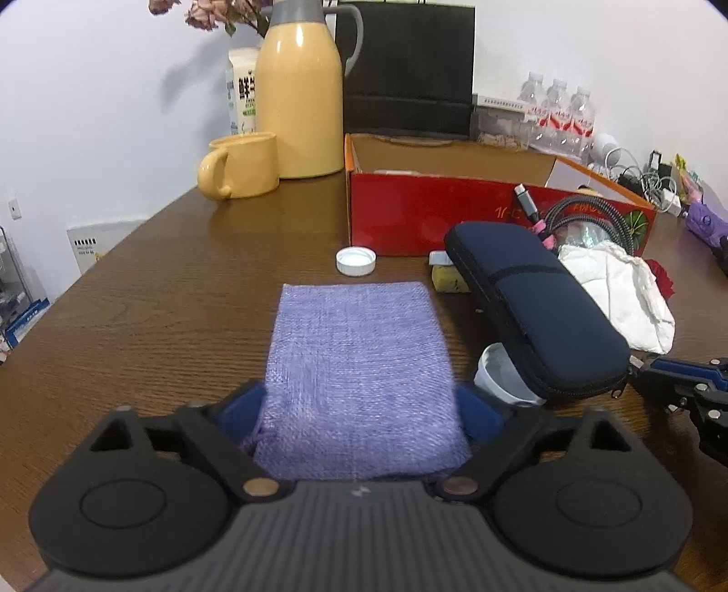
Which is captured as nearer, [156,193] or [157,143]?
[157,143]

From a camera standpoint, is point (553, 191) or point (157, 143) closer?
point (553, 191)

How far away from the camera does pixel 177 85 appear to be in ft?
1.983

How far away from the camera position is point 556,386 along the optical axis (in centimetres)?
12.2

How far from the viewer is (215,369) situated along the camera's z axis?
0.176 meters

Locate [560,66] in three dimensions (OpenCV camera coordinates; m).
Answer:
(0.445, -0.534, 0.525)

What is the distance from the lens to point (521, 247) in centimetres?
19.1

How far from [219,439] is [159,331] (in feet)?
0.531

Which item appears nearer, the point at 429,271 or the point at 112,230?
the point at 429,271

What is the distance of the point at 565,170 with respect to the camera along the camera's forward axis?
411mm

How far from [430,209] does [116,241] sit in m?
1.026

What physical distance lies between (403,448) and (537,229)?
0.187 m

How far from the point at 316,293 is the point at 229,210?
8.99 inches

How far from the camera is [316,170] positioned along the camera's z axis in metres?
0.481

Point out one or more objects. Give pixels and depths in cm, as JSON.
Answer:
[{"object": "navy zip case", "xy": [537, 309], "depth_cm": 14.7}, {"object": "white lid", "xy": [501, 373], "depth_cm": 14.7}, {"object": "folded purple cloth", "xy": [359, 373], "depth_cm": 17.0}, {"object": "white bottle cap", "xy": [355, 260], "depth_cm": 25.3}, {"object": "open red cardboard box", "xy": [432, 214], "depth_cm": 25.4}, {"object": "wooden table", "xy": [159, 296], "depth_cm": 23.5}]

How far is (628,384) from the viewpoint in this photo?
161 millimetres

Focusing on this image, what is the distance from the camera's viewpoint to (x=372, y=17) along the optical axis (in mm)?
451

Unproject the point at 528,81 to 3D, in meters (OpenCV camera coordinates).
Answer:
(0.360, -0.483, 0.554)
